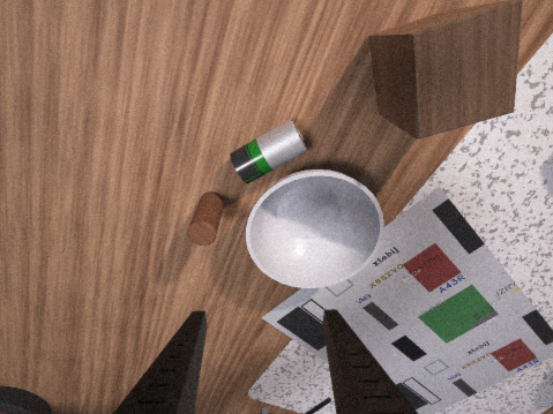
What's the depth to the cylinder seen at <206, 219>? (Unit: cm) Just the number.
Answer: 21.4
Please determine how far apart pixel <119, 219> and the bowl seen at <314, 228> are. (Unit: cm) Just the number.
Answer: 16.6
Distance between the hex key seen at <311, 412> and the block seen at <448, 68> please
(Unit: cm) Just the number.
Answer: 41.7
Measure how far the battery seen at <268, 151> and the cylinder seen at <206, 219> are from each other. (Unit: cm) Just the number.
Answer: 6.3
